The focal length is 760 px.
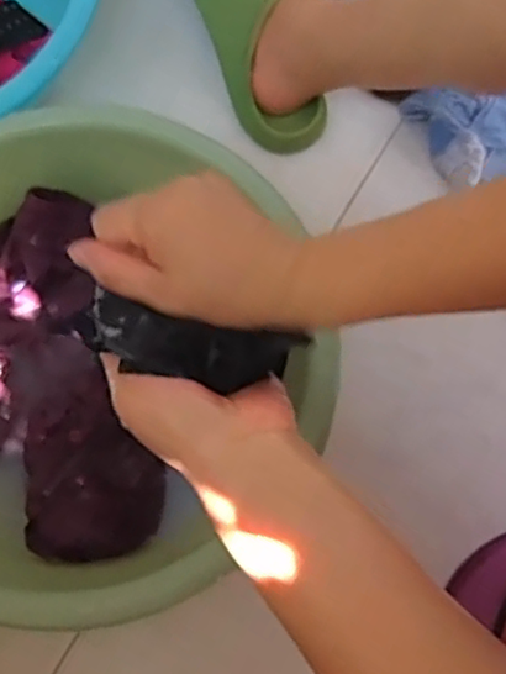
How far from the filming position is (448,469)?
698mm

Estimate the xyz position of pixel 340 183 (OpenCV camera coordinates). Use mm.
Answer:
(85, -155, 769)

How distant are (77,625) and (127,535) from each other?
0.11 m

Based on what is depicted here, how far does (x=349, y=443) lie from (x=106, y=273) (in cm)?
38.8

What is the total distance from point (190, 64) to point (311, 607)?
620 millimetres

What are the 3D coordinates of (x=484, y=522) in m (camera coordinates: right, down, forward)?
(0.195, 0.158, 0.684)

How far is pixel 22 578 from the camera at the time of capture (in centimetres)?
52.5

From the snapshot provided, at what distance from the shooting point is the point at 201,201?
0.38m

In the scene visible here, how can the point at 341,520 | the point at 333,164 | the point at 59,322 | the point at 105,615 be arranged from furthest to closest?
the point at 333,164 → the point at 59,322 → the point at 105,615 → the point at 341,520

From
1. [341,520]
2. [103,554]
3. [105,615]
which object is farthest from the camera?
[103,554]

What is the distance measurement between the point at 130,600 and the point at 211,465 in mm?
195

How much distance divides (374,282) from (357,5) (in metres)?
0.36

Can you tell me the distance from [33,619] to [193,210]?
0.30 meters

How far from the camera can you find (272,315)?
380 millimetres

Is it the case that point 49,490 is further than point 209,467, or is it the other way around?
point 49,490

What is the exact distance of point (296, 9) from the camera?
2.166 ft

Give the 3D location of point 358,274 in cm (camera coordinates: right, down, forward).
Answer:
(5.0, -3.1, 37.6)

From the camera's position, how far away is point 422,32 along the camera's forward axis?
1.843ft

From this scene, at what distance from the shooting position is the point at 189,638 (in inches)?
27.46

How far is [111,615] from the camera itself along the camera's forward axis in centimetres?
50.1

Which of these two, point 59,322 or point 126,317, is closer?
point 126,317

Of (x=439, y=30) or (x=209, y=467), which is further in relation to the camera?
(x=439, y=30)

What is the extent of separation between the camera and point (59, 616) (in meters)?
0.50
